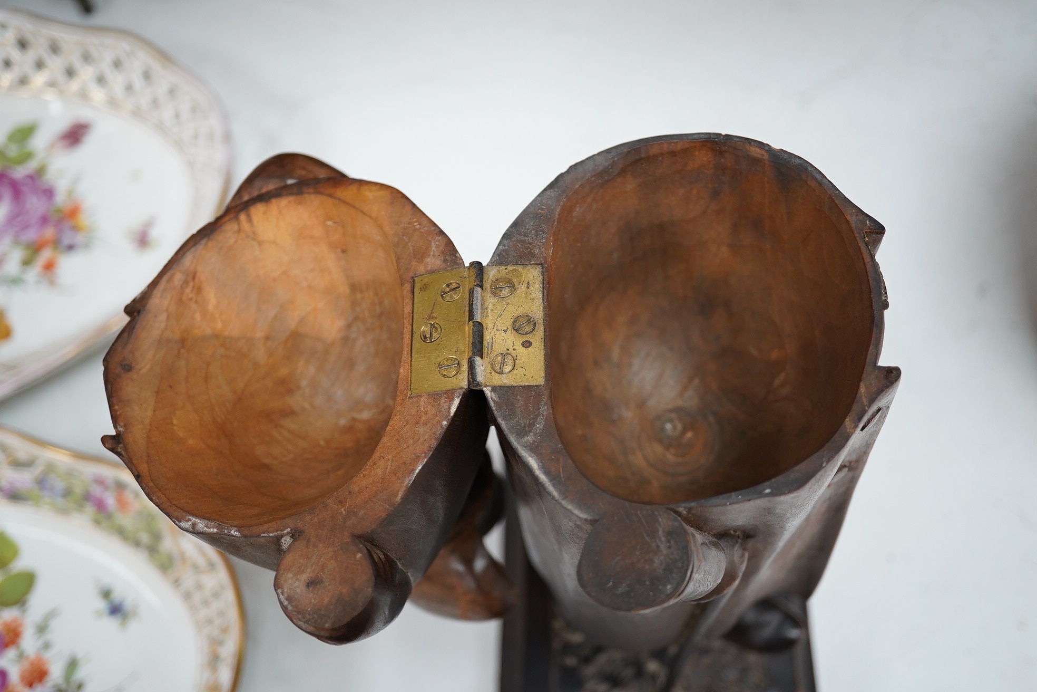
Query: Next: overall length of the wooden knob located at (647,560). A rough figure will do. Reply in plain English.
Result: About 3 centimetres.
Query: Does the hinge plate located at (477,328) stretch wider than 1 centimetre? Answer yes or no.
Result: yes
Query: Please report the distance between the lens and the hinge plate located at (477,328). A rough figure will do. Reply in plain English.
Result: Somewhere near 30 centimetres.
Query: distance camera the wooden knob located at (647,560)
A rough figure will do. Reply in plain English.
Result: Depth: 27 centimetres.
